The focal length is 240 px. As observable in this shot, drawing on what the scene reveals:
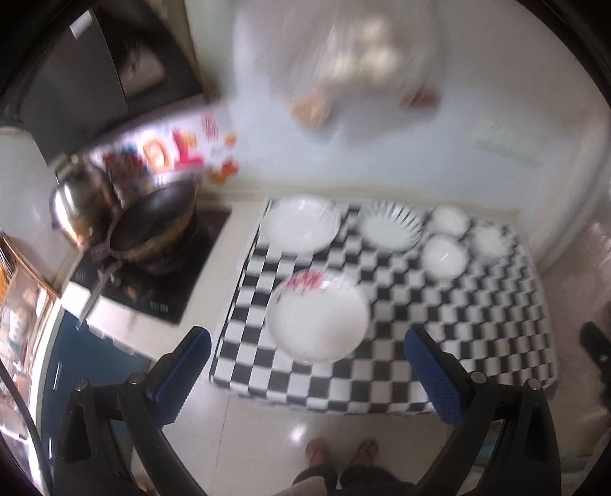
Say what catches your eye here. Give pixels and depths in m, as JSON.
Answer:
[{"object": "blue-striped plate", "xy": [391, 226], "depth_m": 0.616}, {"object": "plain white plate", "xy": [301, 225], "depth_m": 0.641}, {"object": "pink-flowered plate", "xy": [319, 316], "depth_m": 0.477}]

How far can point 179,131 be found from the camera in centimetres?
55.2

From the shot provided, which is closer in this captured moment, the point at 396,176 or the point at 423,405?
the point at 423,405

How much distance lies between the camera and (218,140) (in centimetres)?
58.3

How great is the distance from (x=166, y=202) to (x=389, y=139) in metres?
0.677

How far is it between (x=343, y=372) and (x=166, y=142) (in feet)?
2.645

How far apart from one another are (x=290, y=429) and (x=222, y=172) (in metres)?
1.162

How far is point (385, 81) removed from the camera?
0.319m

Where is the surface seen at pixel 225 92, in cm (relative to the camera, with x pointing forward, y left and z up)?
(45.9, 21.0, 42.1)

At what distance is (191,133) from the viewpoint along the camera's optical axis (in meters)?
0.560

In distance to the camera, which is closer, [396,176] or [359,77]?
[359,77]

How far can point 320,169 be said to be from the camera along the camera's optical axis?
637mm

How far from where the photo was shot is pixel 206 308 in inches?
19.87

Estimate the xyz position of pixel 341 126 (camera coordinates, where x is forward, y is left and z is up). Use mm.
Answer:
(517, -83, 331)

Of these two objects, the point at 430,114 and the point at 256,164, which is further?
the point at 256,164

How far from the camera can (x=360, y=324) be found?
0.450 metres

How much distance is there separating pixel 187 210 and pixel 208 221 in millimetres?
179

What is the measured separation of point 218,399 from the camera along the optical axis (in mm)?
1013
